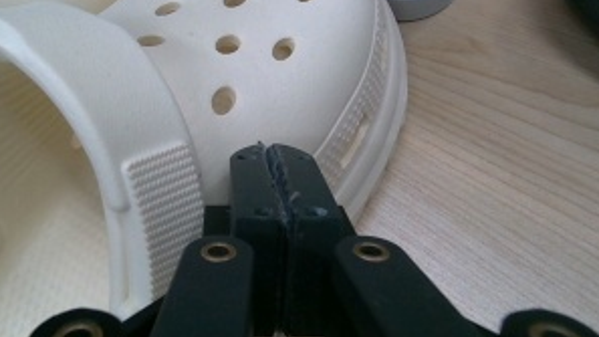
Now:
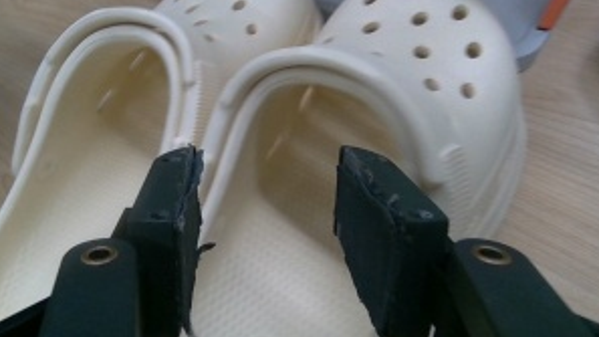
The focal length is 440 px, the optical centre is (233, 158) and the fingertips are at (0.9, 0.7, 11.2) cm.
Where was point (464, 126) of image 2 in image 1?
[259, 99]
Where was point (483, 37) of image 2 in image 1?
out of view
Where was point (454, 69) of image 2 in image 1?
[272, 19]
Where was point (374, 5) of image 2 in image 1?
out of view
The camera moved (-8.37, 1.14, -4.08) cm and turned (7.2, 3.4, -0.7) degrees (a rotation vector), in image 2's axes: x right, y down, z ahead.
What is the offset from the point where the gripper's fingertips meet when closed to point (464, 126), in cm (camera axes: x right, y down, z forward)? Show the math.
Same point in image 1: (259, 99)
Lens distortion: small
Corrected for the turn = (259, 99) rotated by (-7.2, -3.4, 0.7) degrees = (233, 155)
Disparity in x = 233 - 464 = -231 px
Pixels from centre = 233 - 233 = 0 px
Depth = (focal length · move right - pixels from centre · move ahead) / disparity = (440 · (-8.37) - 0 · (-4.08)) / (-231) = (-3682.8 - 0) / (-231) = -3682.8 / (-231) = 15.9 cm
Right of the camera = (x - centre x) · depth / focal length = (464 - 233) · 15.9 / 440 = 8.3 cm
Down from the camera = (y - centre y) · depth / focal length = (126 - 158) · 15.9 / 440 = -1.2 cm
From the fingertips = (right, down, depth) - fingertips = (8.3, -1.2, 15.9) - (0.9, 0.7, 11.2) = (7.4, -1.9, 4.7) cm
If I closed now, would that point be between the fingertips? no
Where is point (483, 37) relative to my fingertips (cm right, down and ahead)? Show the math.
Same point in image 1: out of view, so can't triangulate
Depth ≈ 18.1 cm
Right of the camera ≈ 10.4 cm
Down from the camera ≈ -5.1 cm
From the fingertips = (right, down, depth) - fingertips = (10.4, -5.1, 18.1) - (0.9, 0.7, 11.2) = (9.5, -5.8, 6.9) cm
If I closed now, would that point be between the fingertips? no
